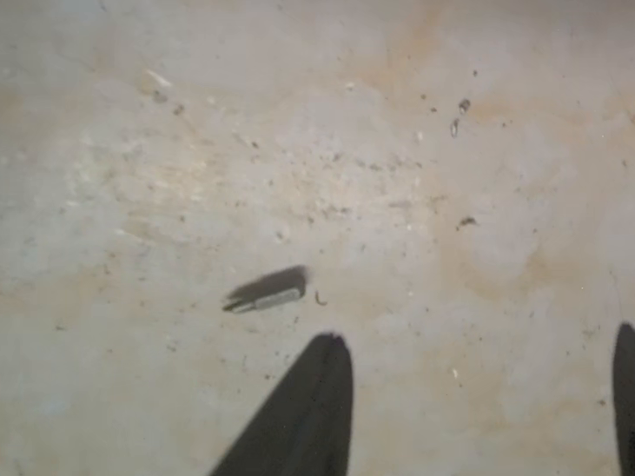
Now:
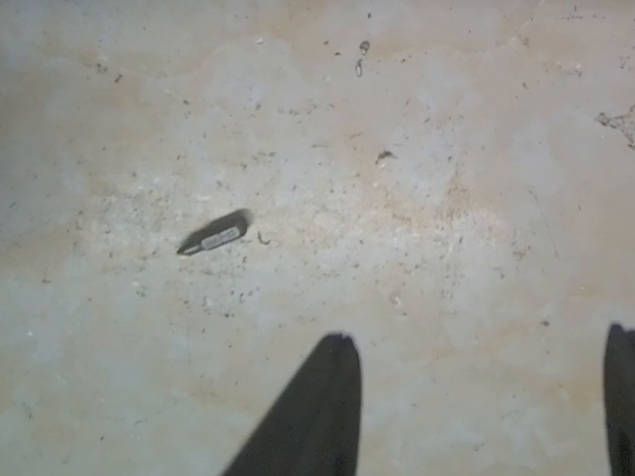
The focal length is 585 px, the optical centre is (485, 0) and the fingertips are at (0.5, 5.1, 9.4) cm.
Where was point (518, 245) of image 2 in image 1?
[588, 324]
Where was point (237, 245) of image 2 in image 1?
[291, 304]
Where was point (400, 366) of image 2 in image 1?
[446, 438]
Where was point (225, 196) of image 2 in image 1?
[284, 250]
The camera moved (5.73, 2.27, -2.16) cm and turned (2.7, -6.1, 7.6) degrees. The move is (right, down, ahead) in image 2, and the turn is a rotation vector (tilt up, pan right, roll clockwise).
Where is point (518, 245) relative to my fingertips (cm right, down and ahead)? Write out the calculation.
In image 1: (588, 324)
Lens distortion: small
Corrected for the turn = (588, 324) rotated by (-2.7, 6.1, -7.6) degrees = (704, 349)
Shift in x = 704 - 518 = 186 px
Pixels from centre = 704 - 485 = 219 px
Depth = (focal length * move right - pixels from centre * move ahead) / shift = (585 * 5.73 - 219 * (-2.16)) / 186 = (3352.05 - (-473.04)) / 186 = 3825.09 / 186 = 20.6 cm
Right of the camera ≈ 1.1 cm
Down from the camera ≈ 8.0 cm
From the fingertips = (right, down, depth) - fingertips = (1.1, 8.0, 20.6) - (0.5, 5.1, 9.4) = (0.6, 2.9, 11.2) cm
Between the fingers? no
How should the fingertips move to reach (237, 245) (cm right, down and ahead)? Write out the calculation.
In image 1: (291, 304)
Lens distortion: small
Corrected for the turn = (291, 304) rotated by (-2.7, 6.1, -7.6) degrees = (397, 351)
Shift in x = 397 - 237 = 160 px
Pixels from centre = 397 - 485 = -88 px
Depth = (focal length * move right - pixels from centre * move ahead) / shift = (585 * 5.73 - (-88) * (-2.16)) / 160 = (3352.05 - 190.08) / 160 = 3161.97 / 160 = 19.8 cm
Right of the camera ≈ -8.4 cm
Down from the camera ≈ 7.7 cm
From the fingertips = (right, down, depth) - fingertips = (-8.4, 7.7, 19.8) - (0.5, 5.1, 9.4) = (-8.9, 2.6, 10.4) cm
Between the fingers? no
